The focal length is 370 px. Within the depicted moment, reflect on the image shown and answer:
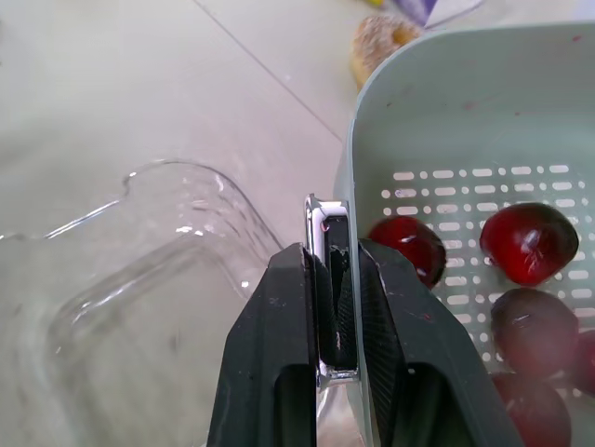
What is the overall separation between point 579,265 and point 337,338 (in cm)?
12.7

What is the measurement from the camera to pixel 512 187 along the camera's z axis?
0.15 meters

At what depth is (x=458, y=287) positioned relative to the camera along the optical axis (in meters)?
0.14

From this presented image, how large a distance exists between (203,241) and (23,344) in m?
0.12

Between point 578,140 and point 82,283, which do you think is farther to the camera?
point 82,283

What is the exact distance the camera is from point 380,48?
303mm

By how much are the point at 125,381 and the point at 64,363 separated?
1.48 inches

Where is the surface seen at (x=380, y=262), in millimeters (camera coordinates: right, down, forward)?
(17, 8, 78)

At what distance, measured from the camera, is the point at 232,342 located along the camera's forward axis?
0.208ft

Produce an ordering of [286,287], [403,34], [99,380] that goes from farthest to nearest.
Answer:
[403,34]
[99,380]
[286,287]

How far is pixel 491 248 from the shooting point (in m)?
0.14

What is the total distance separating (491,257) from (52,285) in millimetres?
249

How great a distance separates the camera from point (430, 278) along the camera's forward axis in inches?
5.08

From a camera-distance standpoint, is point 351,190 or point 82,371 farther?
point 82,371

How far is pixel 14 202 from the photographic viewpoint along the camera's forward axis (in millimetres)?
246

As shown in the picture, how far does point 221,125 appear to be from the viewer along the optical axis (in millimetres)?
293

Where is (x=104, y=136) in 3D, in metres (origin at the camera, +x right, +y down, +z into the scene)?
(-0.147, -0.066, 0.273)

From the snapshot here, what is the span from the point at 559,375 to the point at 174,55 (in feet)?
1.12

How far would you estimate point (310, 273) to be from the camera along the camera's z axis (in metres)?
0.08

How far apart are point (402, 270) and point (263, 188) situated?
208 millimetres

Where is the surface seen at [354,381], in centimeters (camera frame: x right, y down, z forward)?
(1.2, 3.4, 7.8)

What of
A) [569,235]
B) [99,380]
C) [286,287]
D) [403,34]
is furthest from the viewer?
[403,34]

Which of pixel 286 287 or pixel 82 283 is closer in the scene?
pixel 286 287
